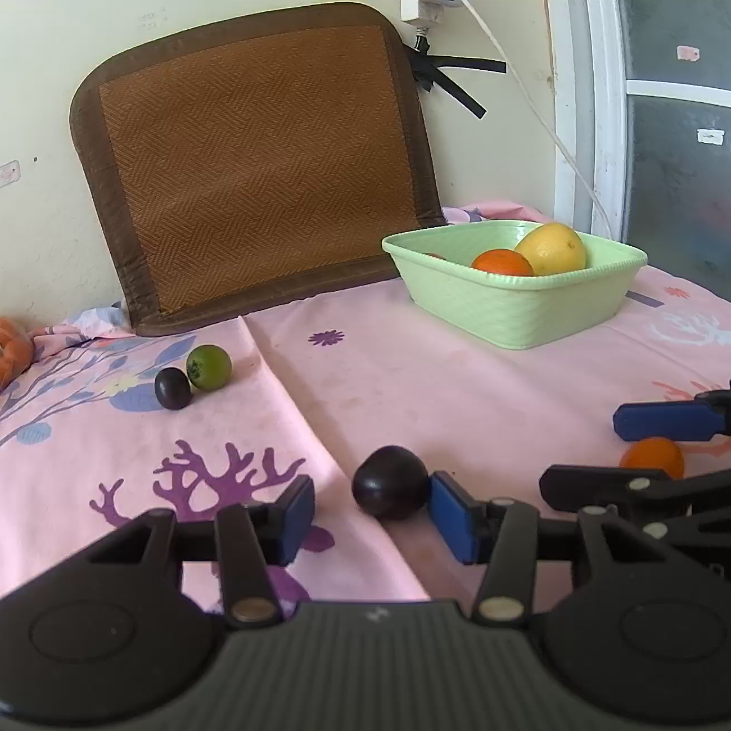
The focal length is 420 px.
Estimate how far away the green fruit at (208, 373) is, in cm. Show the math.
Physical size ≈ 2.8 cm
Opposite edges: (208, 344), (208, 391)
Size in pixels = 391 − 344 = 47 px
Distance = focal length × physical size / size in pixels = 420 × 2.8 / 47 = 25.0 cm
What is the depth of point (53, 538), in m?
0.145
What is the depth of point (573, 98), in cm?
47.2
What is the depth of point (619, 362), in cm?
23.6
